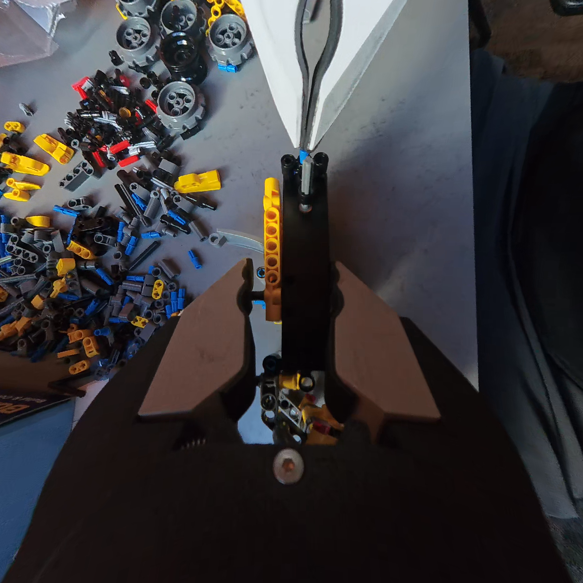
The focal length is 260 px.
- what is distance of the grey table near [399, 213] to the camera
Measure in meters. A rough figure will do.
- Close to 0.19 m.
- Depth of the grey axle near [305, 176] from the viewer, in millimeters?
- Maybe 116 mm.
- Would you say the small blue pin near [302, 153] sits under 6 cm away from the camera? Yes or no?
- no
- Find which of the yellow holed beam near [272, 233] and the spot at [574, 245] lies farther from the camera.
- The spot at [574, 245] sits farther back.
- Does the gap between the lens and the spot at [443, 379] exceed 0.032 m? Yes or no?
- yes
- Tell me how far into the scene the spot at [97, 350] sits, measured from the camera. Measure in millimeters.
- That's 197 mm.
